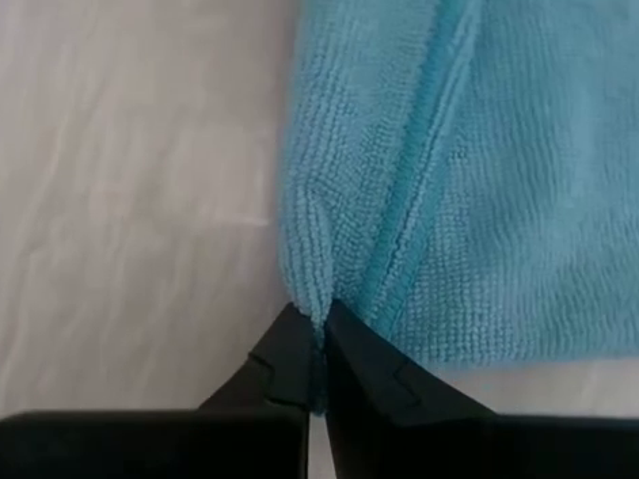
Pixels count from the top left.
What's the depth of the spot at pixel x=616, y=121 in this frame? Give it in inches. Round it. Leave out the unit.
5
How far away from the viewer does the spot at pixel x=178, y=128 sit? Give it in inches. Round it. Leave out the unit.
4
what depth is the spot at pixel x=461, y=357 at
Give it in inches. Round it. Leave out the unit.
5
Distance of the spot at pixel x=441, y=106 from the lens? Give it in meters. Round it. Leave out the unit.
0.12
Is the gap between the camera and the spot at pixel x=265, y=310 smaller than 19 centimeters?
yes
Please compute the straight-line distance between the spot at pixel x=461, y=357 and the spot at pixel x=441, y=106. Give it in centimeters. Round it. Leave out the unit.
7
